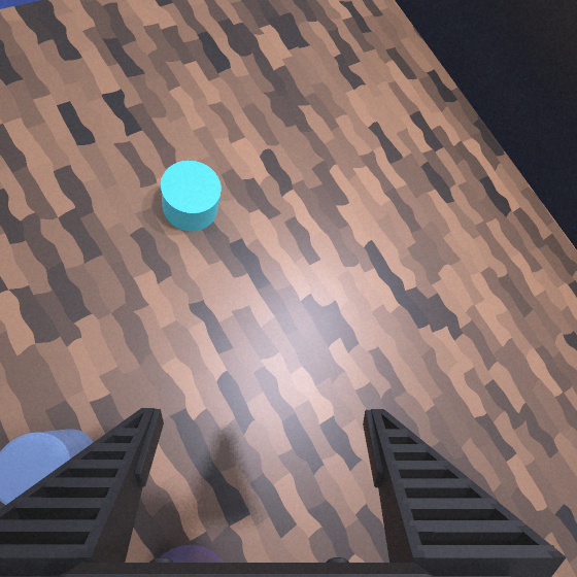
Q: How far does the arm still need to advance before the fingertips are even with the cylinder at <36, 459>? (Unit: inches) Answer in JSON.
A: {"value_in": 0.9}
Q: How far should I advance the hand so its fingertips are level with the cylinder at <190, 195>? (Unit: inches) Answer in JSON.
A: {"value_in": 6.8}
Q: Distance, please: fingertips to the spot at <544, 521>. (Unit: inches) Answer in JSON.
A: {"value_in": 10.9}
Q: Is the cylinder at <36, 459> positioned to the left or right of the gripper in this frame? Answer in JSON.
A: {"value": "left"}
Q: Would moving the gripper 4 inches in its pointing direction leave it still before the spot at <162, 494>? Answer in JSON.
A: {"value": false}
